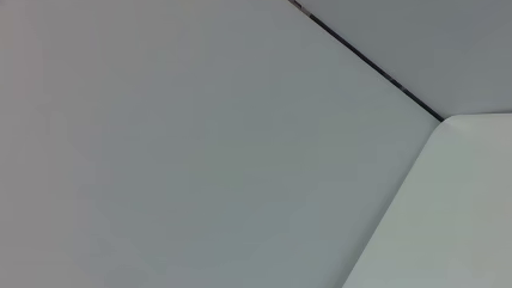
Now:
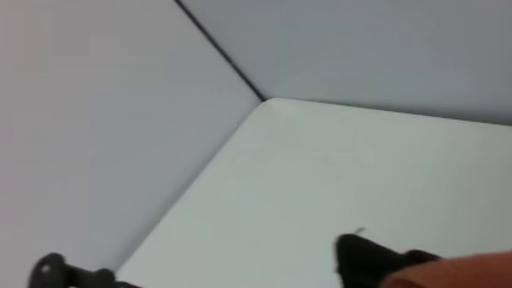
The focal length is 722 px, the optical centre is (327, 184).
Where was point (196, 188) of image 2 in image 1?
[388, 220]
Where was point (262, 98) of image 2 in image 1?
[440, 119]
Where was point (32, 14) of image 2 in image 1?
[213, 83]
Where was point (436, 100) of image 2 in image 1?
out of view
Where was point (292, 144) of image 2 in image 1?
[479, 161]
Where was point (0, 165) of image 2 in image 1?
[206, 228]
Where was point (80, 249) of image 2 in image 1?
out of view
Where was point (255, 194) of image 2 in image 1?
[449, 219]
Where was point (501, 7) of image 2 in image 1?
out of view
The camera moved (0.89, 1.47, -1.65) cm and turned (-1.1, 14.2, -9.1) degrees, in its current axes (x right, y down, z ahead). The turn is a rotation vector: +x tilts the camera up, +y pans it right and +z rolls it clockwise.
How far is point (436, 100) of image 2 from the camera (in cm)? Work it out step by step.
Match in image 1: out of view, so can't triangulate
Depth ~ 59.0 cm
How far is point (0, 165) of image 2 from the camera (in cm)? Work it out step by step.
Match in image 1: (206, 228)
Lens distortion: small
With the camera's turn undone = (206, 228) rotated by (1.1, -14.2, 9.1) degrees = (6, 181)
Shift in y = 181 - 165 = 16 px
Pixels from centre = 181 - 184 = -3 px
Depth = (focal length * move down - pixels from centre * move ahead) / shift = (722 * 1.47 - (-3) * (-1.65)) / 16 = (1061.34 - 4.95) / 16 = 1056.39 / 16 = 66.0 cm
